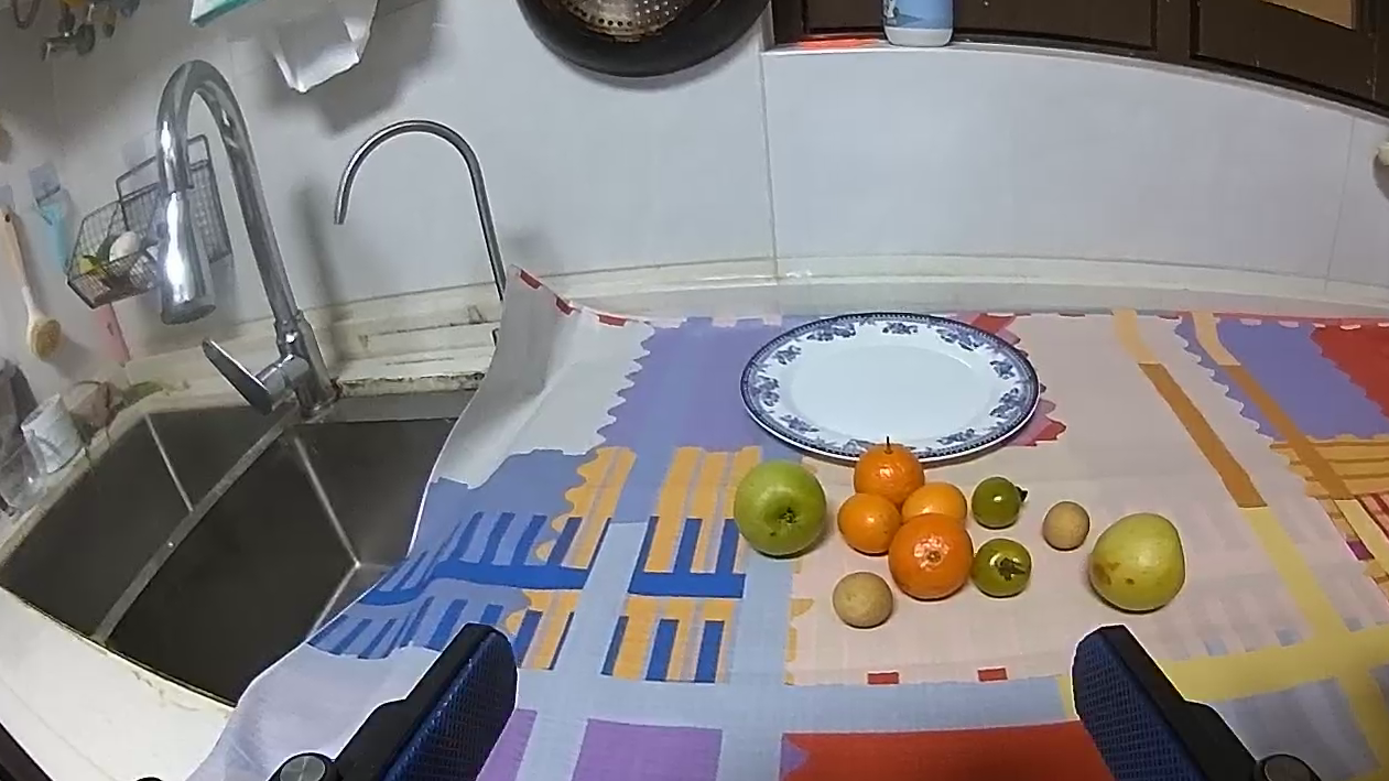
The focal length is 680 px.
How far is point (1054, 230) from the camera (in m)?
0.554
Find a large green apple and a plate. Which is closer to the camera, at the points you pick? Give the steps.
Large green apple: at (780, 502), depth ≈ 34.1 cm
Plate: at (835, 388), depth ≈ 50.6 cm
Depths: 34.1 < 50.6
Closer: large green apple
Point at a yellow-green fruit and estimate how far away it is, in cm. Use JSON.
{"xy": [1135, 562], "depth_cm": 28.7}
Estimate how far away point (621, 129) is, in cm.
52.6
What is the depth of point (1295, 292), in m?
0.547
